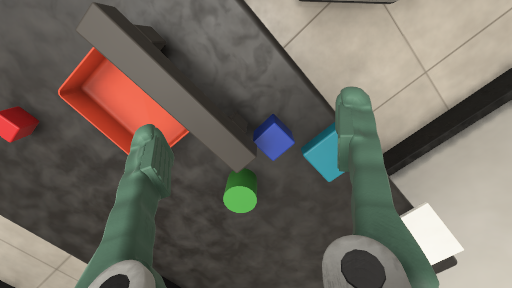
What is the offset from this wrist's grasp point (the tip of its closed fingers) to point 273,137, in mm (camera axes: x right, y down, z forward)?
(33, 0, 219)

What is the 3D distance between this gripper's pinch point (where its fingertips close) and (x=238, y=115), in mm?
230

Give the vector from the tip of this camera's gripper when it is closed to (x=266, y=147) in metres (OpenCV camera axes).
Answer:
(0.022, 0.016, 0.227)

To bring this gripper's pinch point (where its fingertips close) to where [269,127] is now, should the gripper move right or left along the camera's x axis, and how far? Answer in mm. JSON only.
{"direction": "right", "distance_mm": 26}

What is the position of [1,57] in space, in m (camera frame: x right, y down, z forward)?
(-0.412, -0.140, 0.361)

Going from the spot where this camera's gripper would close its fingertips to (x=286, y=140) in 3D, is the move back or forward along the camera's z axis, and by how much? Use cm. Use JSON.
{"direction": "forward", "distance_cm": 22.1}

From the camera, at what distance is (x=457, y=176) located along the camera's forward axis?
3.068ft

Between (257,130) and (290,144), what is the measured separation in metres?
0.064

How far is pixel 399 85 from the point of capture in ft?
3.612

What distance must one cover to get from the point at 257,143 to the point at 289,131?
0.064m

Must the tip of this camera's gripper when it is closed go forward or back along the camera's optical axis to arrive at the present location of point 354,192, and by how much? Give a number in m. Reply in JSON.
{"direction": "back", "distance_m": 0.061}

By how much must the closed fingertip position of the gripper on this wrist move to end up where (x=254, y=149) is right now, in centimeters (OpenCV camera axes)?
(0.3, 1.8, 17.9)

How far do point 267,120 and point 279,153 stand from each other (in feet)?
0.200

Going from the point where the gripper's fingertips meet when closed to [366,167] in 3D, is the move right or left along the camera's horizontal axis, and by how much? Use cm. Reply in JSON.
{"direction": "right", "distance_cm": 4.4}

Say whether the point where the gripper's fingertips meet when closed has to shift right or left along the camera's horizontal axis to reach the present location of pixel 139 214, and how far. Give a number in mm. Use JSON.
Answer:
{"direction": "left", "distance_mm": 41}

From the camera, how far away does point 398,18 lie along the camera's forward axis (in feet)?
3.219

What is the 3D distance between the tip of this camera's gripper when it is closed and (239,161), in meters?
0.175

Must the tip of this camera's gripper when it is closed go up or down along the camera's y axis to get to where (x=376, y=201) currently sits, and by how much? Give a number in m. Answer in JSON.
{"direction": "down", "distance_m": 0.028}

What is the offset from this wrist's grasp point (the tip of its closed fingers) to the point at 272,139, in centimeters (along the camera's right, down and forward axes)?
(3.1, 0.3, 22.1)

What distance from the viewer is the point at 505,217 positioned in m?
0.738
